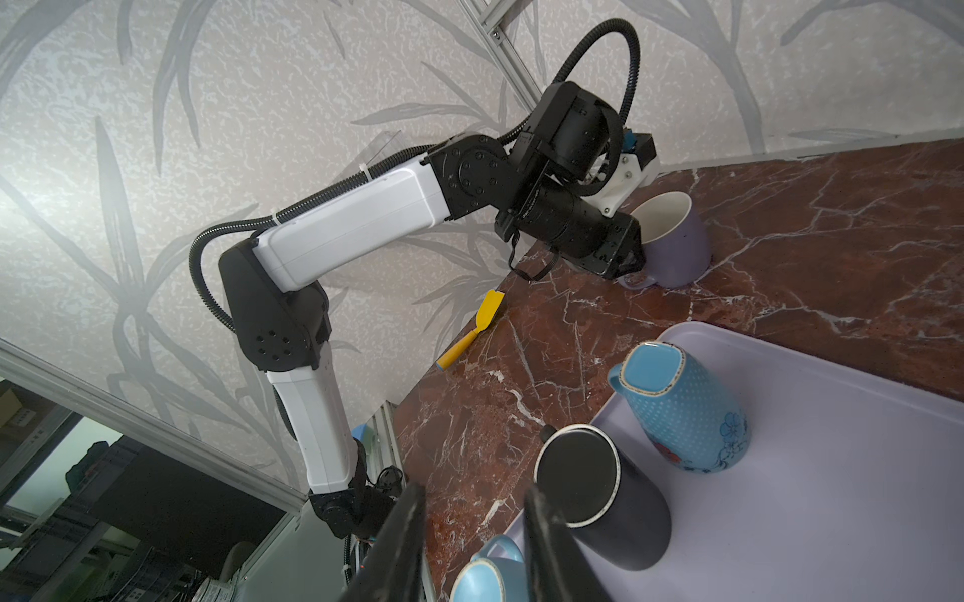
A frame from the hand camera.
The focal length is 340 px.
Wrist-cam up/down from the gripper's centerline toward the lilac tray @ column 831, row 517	down
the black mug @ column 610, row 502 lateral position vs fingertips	right by 106 mm
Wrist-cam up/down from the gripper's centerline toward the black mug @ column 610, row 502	down
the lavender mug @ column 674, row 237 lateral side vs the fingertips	right
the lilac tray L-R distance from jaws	right by 257 mm
